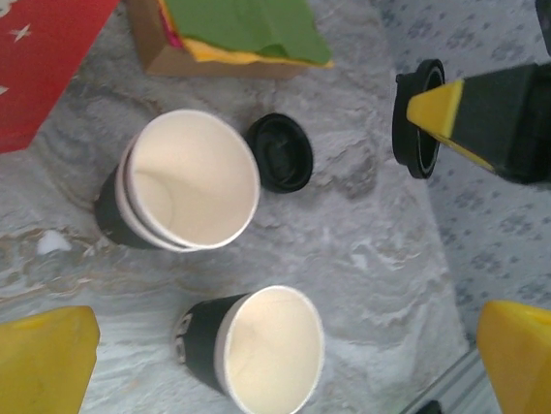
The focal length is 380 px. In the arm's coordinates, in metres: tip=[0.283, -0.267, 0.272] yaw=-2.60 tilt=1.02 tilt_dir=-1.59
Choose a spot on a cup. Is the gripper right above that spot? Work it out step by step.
Cup: pixel (254, 345)
Where the gripper would land: (55, 323)
Offset right in the image ≈ 0.146 m
Offset up in the image ≈ -0.017 m
Image right, in the arm's axes = (cos(yaw), sin(yaw)) = (cos(-2.60), sin(-2.60)) = (-0.857, -0.516)
Image up, in the arm's axes = (-sin(yaw), cos(yaw)) = (0.516, -0.857)
Move = offset right × image right + offset up × image up = 0.146 × (-0.857, -0.516) + (-0.017) × (0.516, -0.857) = (-0.134, -0.061) m
Target = tip + move = (0.283, -0.267) + (-0.134, -0.061) = (0.149, -0.328) m
Length of the move = √((-0.134)² + (-0.061)²) = 0.147 m
Lined up (within 0.02 m)? 0.147 ≥ 0.02, so no
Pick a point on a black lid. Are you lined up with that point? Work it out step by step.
Black lid: pixel (280, 146)
Where the gripper would land: (55, 323)
Offset right in the image ≈ 0.194 m
Offset up in the image ≈ 0.194 m
Image right, in the arm's axes = (cos(yaw), sin(yaw)) = (cos(-2.60), sin(-2.60)) = (-0.857, -0.516)
Image up, in the arm's axes = (-sin(yaw), cos(yaw)) = (0.516, -0.857)
Move = offset right × image right + offset up × image up = 0.194 × (-0.857, -0.516) + 0.194 × (0.516, -0.857) = (-0.066, -0.266) m
Target = tip + move = (0.283, -0.267) + (-0.066, -0.266) = (0.217, -0.533) m
Length of the move = √((-0.066)² + (-0.266)²) = 0.274 m
Lined up (within 0.02 m)? 0.274 ≥ 0.02, so no
